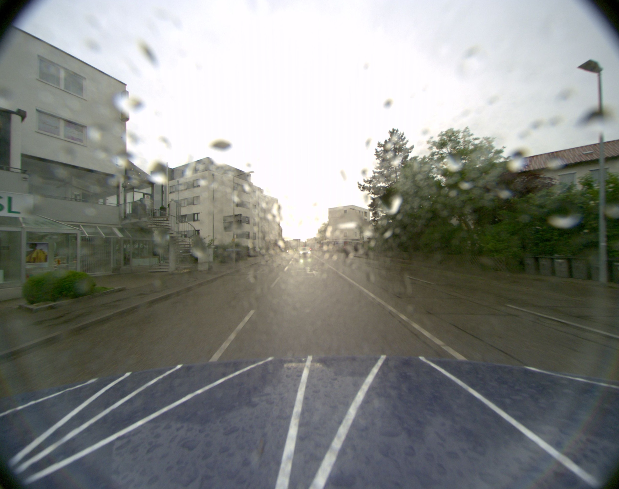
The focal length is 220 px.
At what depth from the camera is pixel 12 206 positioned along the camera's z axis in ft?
23.9

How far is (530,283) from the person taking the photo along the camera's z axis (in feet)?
31.1

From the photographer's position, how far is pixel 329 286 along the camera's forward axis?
873 centimetres

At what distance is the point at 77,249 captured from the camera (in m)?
9.96

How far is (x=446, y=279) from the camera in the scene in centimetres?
1106

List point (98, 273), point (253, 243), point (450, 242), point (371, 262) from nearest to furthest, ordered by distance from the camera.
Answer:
point (98, 273)
point (450, 242)
point (371, 262)
point (253, 243)

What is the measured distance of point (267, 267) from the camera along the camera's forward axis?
17.6 meters

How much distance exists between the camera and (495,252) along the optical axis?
12.2 metres

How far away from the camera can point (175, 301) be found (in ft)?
23.9

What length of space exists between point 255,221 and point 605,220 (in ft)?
140

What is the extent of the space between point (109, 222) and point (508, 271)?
78.6 ft

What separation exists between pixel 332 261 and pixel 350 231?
190ft

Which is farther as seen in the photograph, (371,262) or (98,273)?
(371,262)

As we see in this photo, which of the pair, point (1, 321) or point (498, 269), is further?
point (498, 269)

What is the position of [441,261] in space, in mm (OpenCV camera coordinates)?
(10124, 1087, 16763)

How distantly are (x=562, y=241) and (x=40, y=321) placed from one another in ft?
62.3

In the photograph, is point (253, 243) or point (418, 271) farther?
point (253, 243)

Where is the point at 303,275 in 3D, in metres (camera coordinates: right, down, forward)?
(-0.41, 1.61, 12.30)

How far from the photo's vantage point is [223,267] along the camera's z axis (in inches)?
660

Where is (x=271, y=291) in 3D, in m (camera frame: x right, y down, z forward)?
(-1.48, 1.68, 8.27)

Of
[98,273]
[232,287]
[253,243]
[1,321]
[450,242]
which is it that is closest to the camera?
[1,321]

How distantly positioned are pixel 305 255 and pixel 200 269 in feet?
63.7

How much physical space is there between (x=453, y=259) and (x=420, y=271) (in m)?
3.20
